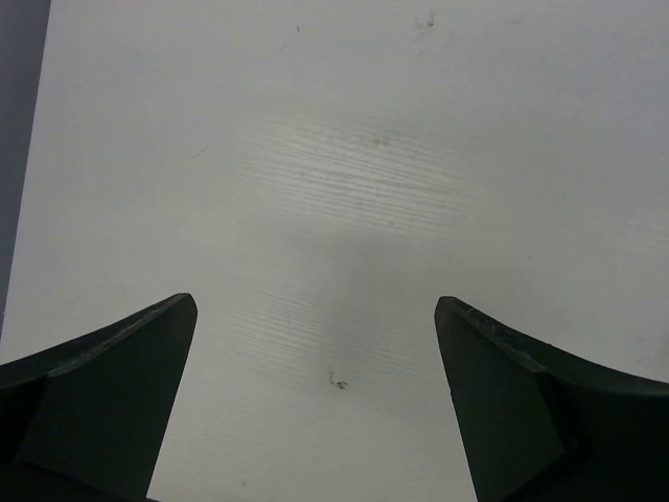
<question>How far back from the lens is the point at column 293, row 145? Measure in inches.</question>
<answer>12.0</answer>
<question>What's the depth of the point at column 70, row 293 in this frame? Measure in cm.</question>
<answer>32.9</answer>
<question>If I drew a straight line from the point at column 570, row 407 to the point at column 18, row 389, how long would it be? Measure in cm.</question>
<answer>9.1</answer>
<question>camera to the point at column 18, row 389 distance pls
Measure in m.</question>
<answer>0.067</answer>
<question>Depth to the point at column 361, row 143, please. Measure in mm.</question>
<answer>300</answer>
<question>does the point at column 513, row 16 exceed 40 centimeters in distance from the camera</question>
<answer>no</answer>
